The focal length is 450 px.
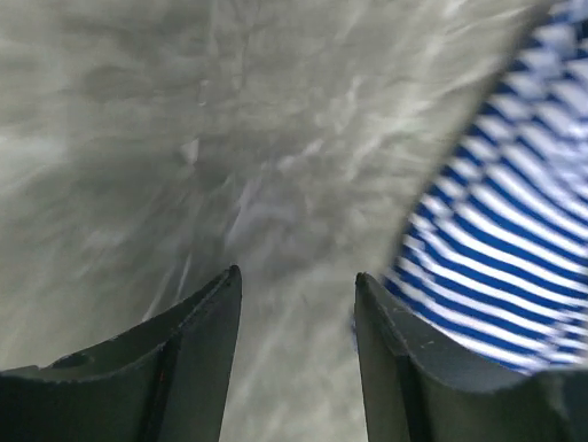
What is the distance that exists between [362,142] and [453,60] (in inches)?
1.93

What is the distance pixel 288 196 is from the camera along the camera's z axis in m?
0.155

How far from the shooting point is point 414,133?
17.4 cm

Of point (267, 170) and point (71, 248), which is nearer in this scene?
point (71, 248)

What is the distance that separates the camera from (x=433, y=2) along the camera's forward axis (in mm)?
153

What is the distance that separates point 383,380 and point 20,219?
0.096 meters

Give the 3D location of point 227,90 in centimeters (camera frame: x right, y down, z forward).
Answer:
(-1.9, -3.7, 12.9)

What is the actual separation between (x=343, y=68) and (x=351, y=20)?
0.014 metres

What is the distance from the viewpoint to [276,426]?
0.672 feet

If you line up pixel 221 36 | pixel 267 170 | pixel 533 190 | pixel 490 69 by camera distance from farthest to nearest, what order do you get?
pixel 533 190 > pixel 490 69 > pixel 267 170 > pixel 221 36

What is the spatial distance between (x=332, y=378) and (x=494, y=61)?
0.516 ft

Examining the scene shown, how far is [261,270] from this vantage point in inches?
6.39

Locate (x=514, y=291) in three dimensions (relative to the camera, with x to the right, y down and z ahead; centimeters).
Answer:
(11.9, 3.8, 23.5)

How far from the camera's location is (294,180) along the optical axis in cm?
15.3

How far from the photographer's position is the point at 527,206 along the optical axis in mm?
207

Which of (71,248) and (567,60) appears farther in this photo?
(567,60)

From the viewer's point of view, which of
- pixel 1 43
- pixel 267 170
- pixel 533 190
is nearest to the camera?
pixel 1 43

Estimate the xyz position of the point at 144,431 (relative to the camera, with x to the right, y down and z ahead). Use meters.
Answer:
(-0.023, 0.033, 0.070)

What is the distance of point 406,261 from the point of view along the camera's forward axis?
196 millimetres

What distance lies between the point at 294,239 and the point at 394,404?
95mm

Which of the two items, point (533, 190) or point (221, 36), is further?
point (533, 190)

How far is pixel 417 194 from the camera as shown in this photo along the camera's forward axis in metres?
0.189

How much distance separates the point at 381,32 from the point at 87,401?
0.136 metres
